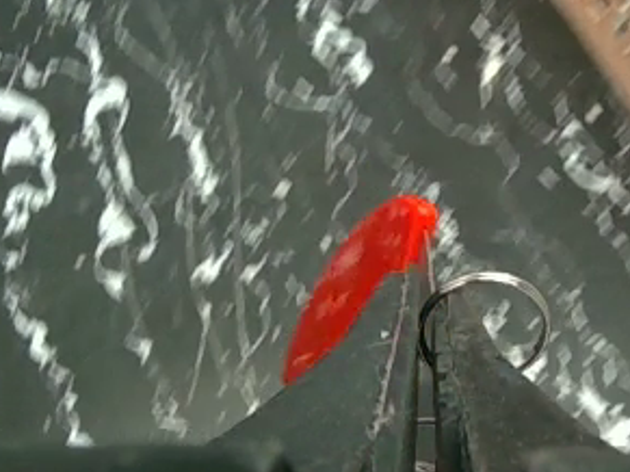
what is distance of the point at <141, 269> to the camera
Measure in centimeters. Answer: The depth is 39.7 cm.
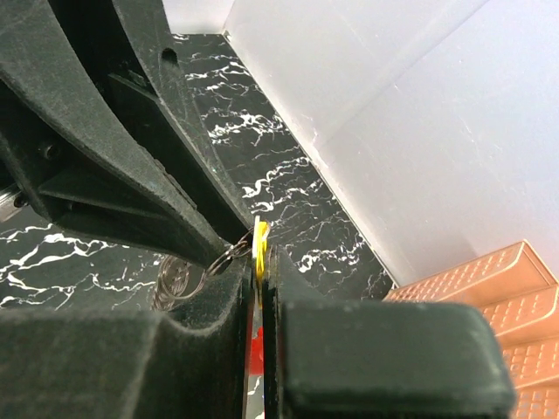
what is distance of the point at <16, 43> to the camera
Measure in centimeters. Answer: The depth is 8.4 cm.
